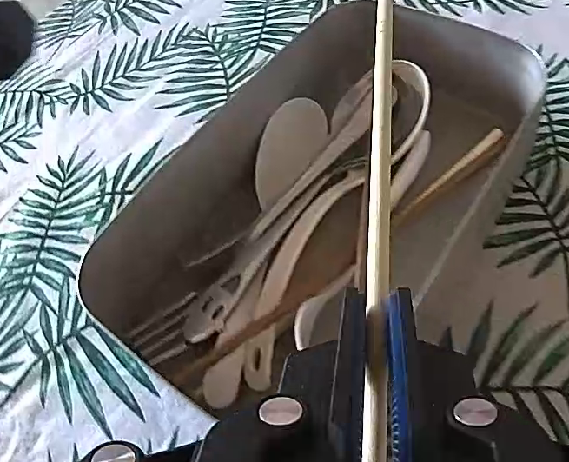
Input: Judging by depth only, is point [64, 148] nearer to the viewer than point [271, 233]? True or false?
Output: False.
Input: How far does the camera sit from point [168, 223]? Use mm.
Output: 230 mm.
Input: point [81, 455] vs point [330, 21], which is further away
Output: Point [330, 21].
